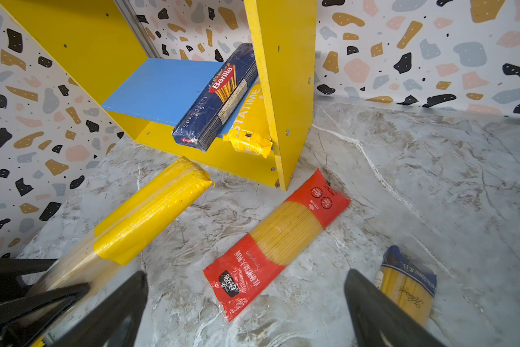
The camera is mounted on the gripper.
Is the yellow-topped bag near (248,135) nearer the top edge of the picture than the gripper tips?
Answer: Yes.
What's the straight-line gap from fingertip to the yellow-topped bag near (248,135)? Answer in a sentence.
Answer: From the end effector fingertips to the yellow-topped bag near (248,135) it is 9.1 in.
